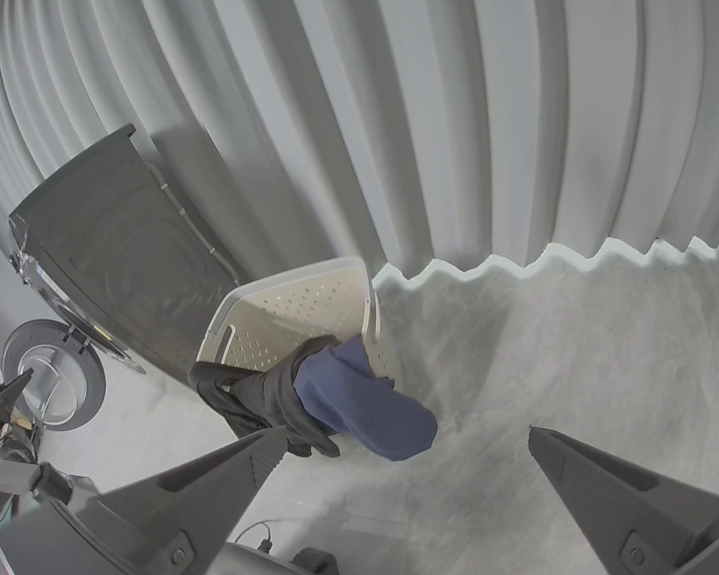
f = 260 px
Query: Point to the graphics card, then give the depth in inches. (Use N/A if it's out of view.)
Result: N/A
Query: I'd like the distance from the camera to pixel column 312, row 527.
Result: About 19.0 inches
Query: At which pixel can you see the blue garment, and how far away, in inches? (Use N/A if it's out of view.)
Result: column 360, row 402, 13.8 inches
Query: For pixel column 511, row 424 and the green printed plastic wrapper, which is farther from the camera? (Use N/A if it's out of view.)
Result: N/A
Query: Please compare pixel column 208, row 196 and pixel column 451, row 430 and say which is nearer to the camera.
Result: Pixel column 451, row 430
